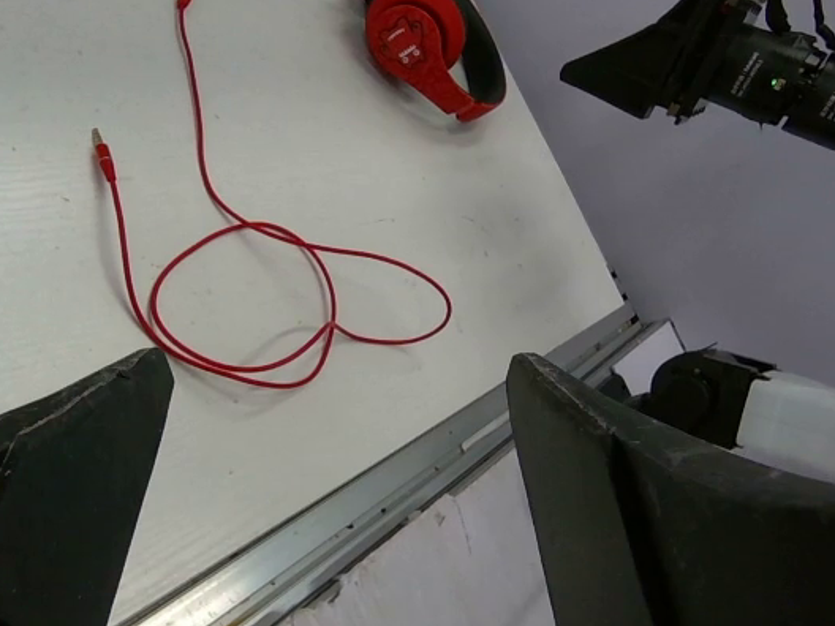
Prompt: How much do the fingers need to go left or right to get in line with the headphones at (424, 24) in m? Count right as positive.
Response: 0.057

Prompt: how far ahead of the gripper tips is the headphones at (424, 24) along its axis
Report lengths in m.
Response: 0.410

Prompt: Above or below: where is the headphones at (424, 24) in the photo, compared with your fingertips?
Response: above

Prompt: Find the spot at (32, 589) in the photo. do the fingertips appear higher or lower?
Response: higher

